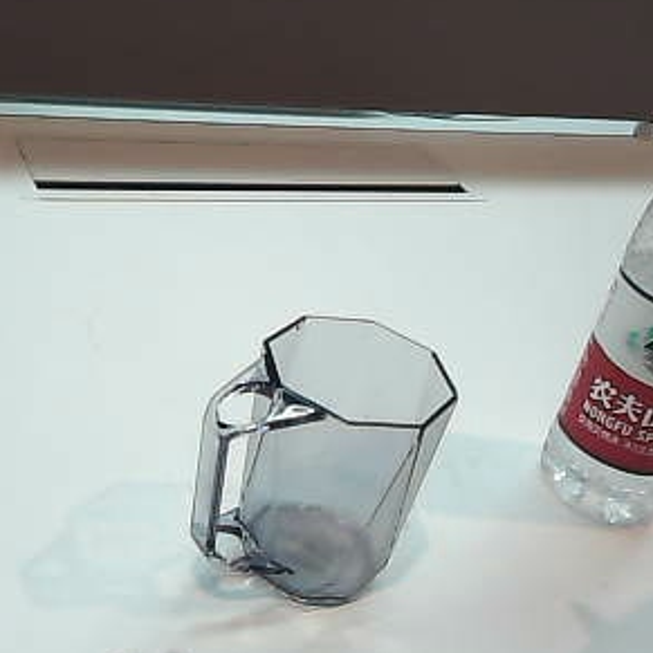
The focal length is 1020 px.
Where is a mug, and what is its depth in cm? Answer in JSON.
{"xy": [348, 384], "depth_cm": 44.8}
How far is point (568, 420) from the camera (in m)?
0.526
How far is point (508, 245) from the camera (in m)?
0.808
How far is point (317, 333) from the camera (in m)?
0.442
